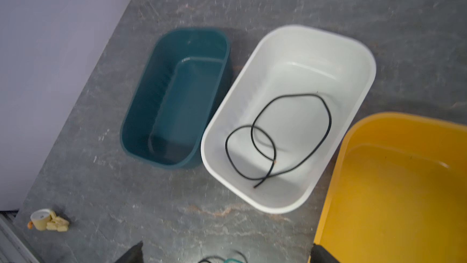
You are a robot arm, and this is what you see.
For someone being photographed and looking back at this camera, is the yellow bin at column 400, row 228 on their right or left?
[a] right
[b] left
[b] left
If the robot shifts sideways to the camera's right, does it go toward or away from the yellow bin at column 400, row 228?
[a] away from
[b] toward
[b] toward
